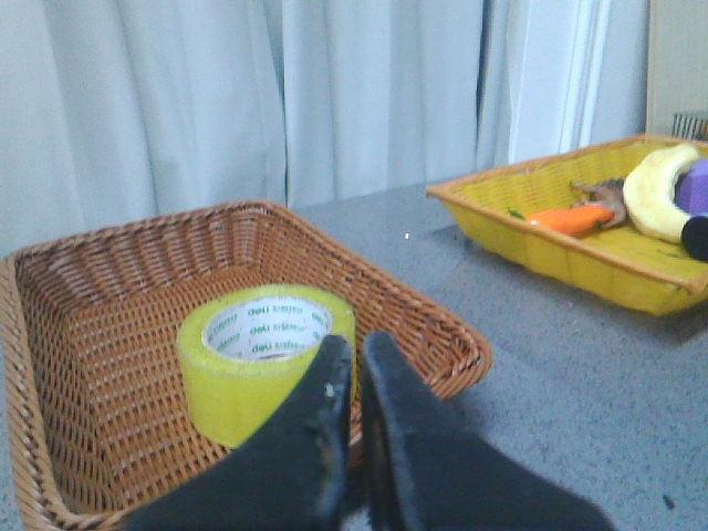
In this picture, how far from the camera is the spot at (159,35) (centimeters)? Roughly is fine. 59
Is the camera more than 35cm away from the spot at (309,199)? yes
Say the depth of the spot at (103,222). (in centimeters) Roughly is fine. 62
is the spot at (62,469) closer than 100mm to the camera no
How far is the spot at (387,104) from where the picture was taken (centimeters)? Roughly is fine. 76
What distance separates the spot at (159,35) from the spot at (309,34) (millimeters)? 171
